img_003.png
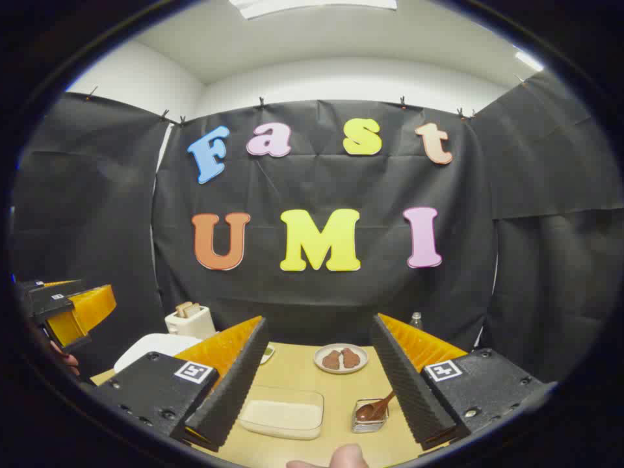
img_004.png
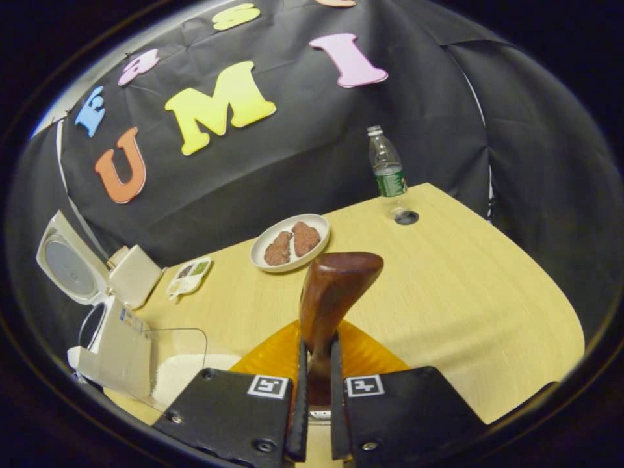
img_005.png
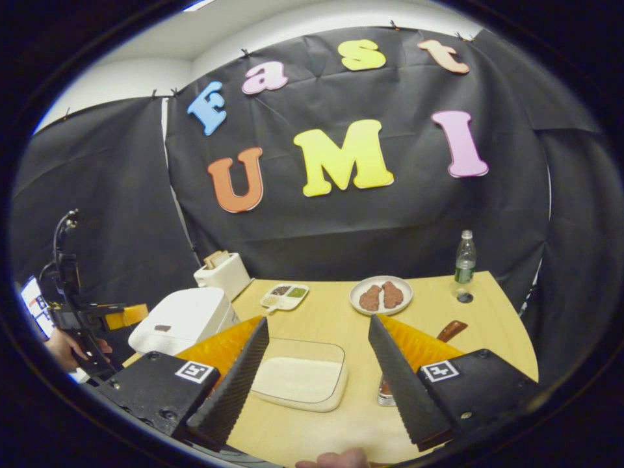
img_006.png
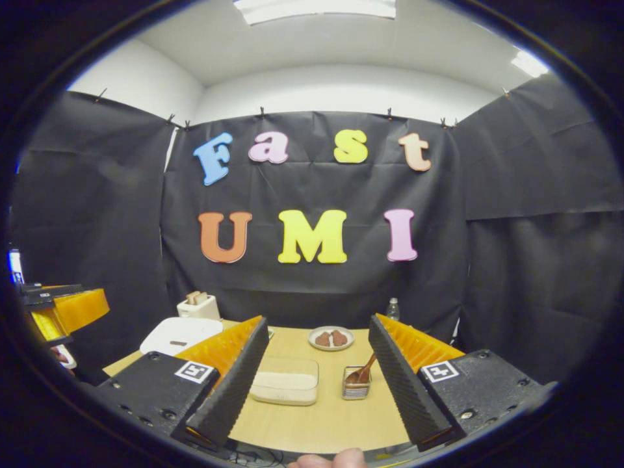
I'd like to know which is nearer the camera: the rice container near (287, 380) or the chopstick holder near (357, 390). the chopstick holder
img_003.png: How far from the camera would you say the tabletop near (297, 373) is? about 572 mm
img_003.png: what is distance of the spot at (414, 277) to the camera about 855 mm
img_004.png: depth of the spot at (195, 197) about 642 mm
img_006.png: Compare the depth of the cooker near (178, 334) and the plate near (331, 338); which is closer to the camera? the cooker
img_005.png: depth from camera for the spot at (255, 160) about 853 mm
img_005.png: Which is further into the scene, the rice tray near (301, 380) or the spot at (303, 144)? the spot at (303, 144)
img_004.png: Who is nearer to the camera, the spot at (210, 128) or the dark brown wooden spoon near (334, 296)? the dark brown wooden spoon near (334, 296)
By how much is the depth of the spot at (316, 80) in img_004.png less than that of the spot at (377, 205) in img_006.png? 616 mm
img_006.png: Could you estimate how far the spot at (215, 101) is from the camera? about 1207 mm
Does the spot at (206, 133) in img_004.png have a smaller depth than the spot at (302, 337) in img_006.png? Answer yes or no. yes
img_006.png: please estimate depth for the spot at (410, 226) about 1064 mm
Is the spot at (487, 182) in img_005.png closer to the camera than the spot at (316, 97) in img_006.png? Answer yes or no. yes
